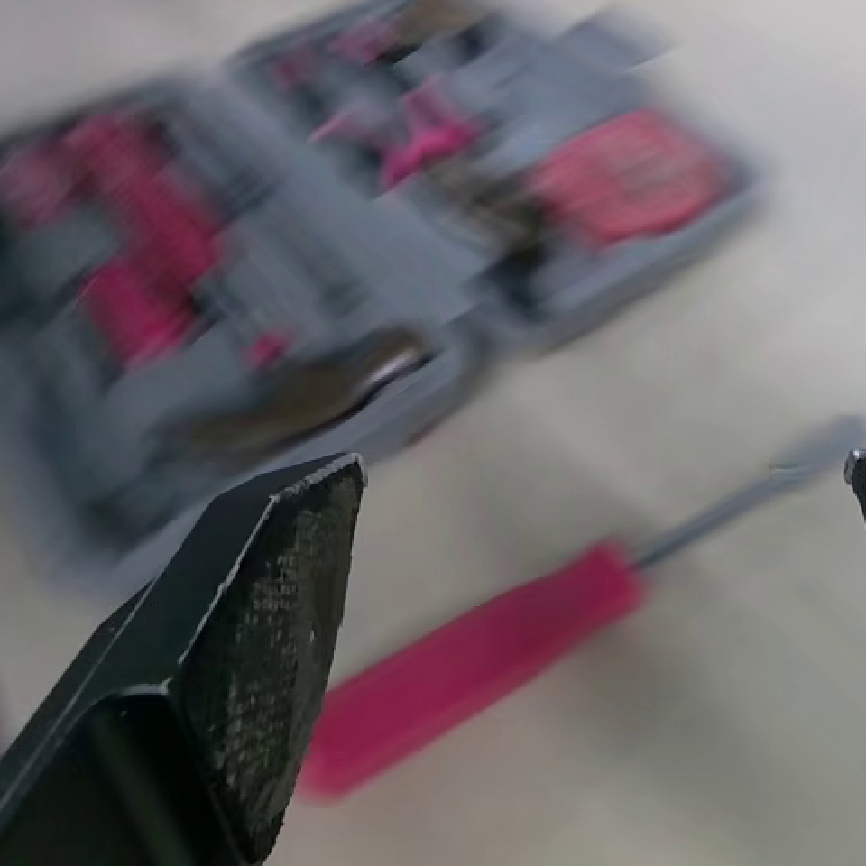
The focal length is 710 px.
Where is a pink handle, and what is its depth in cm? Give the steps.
Pixel: (419, 693)
Edge pixels: (437, 629), (484, 708)
Apparent size = √((484 − 437)² + (708 − 629)²) = 92 px
Real size ≈ 2.1 cm
Depth = focal length × real size ÷ apparent size = 710 × 2.1 ÷ 92 = 16.2 cm
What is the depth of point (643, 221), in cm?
23.5
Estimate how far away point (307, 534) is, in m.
0.08
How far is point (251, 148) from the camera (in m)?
0.27
